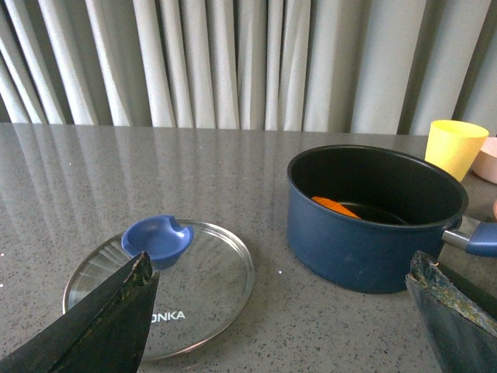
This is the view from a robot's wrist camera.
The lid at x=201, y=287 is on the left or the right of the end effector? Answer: Left
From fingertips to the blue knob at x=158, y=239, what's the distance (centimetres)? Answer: Approx. 20.7 cm
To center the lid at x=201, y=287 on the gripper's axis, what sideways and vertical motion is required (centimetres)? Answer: Left 5.2 cm, down 15.4 cm
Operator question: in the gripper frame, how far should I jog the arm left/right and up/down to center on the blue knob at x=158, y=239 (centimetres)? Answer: Left 9.1 cm, down 11.2 cm
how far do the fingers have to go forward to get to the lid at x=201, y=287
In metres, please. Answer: Approx. 0.129 m
